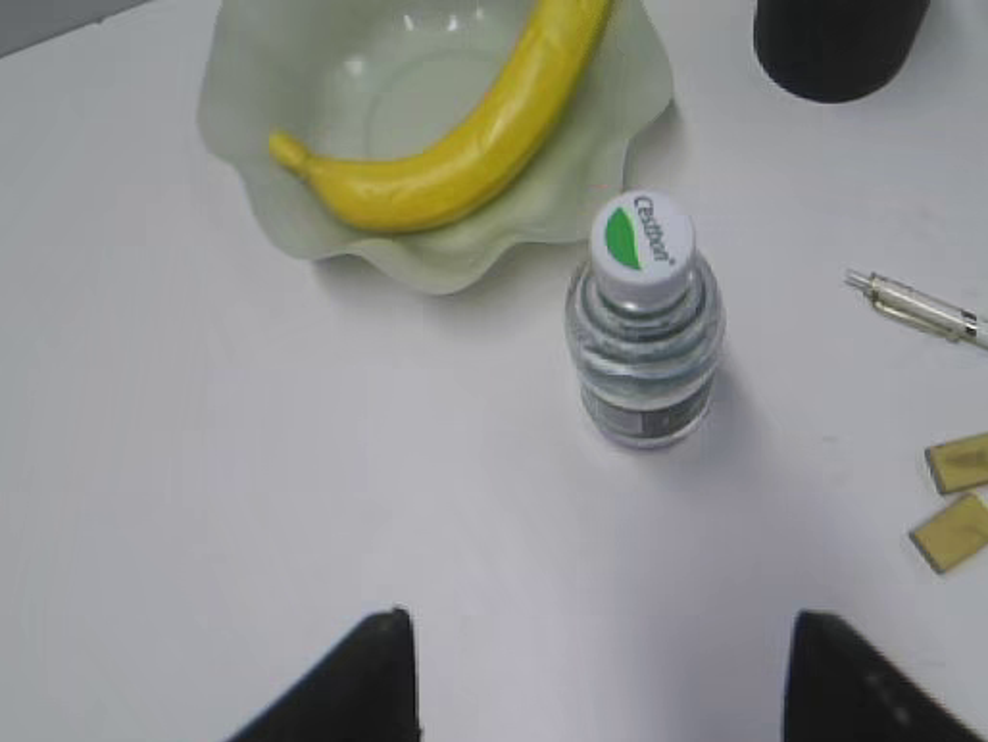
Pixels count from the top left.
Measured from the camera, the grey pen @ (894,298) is 17in away.
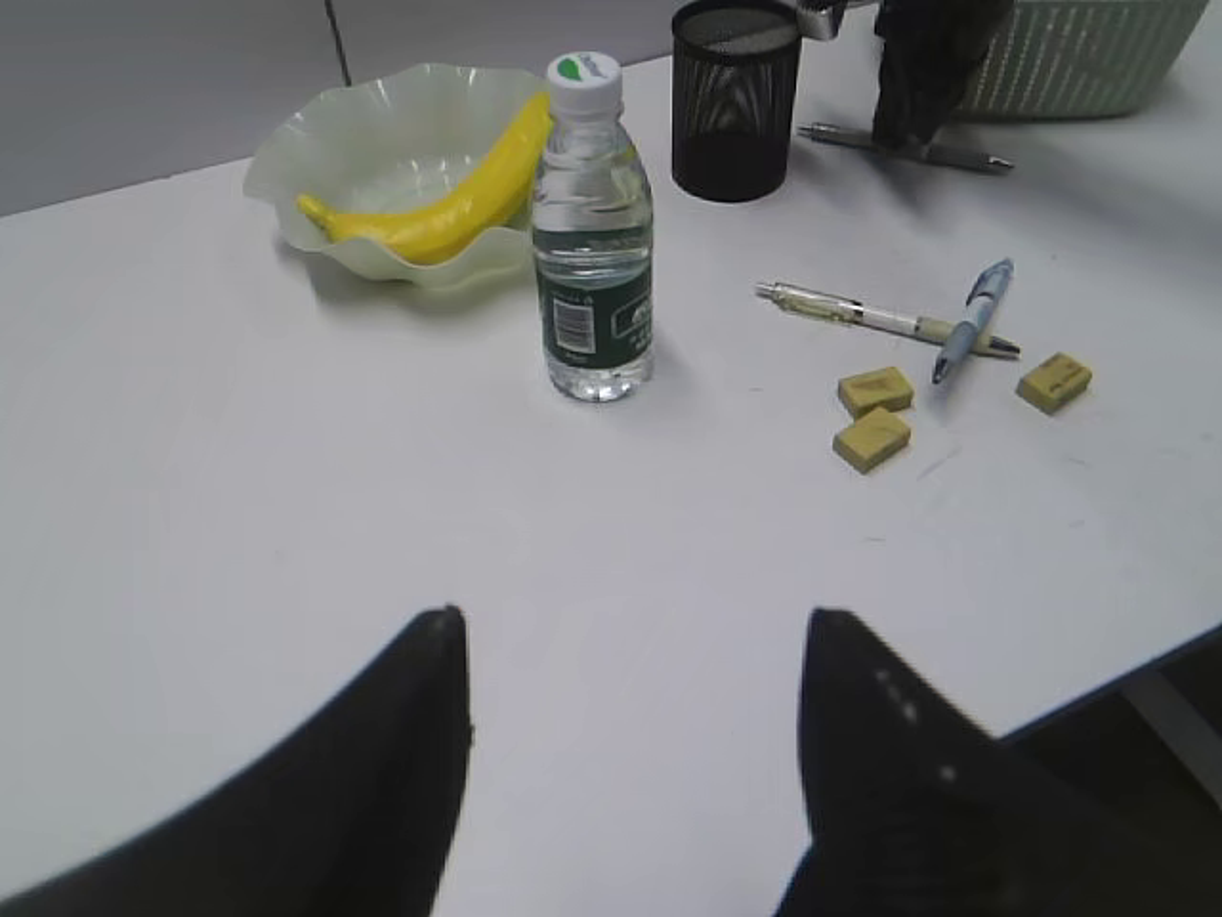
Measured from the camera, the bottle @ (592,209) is 16in away.
